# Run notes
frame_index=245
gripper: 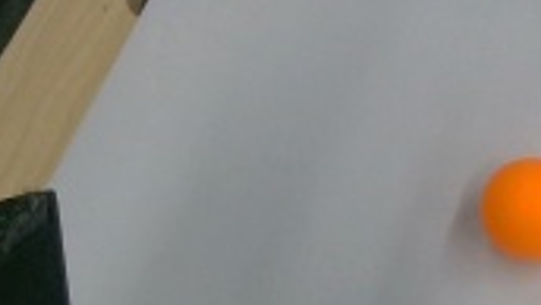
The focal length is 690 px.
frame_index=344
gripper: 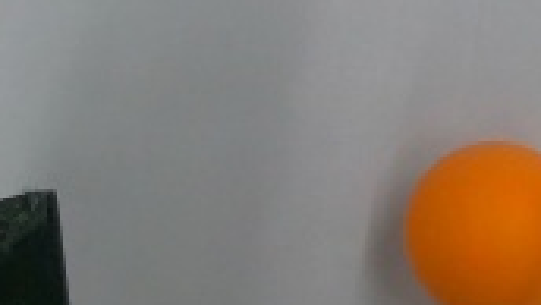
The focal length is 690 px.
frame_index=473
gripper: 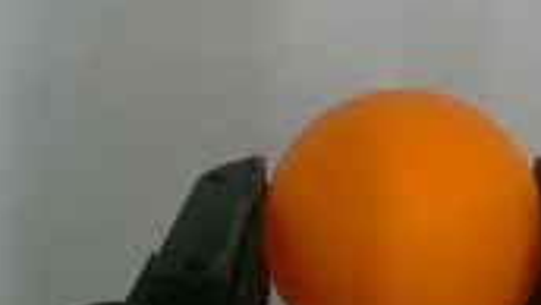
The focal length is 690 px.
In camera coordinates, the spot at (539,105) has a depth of 0.15m.
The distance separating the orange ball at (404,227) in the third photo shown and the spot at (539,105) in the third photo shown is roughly 0.09m.
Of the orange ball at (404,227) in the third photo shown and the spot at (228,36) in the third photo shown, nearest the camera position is the orange ball at (404,227) in the third photo shown.
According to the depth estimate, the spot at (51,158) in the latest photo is 0.18m from the camera.
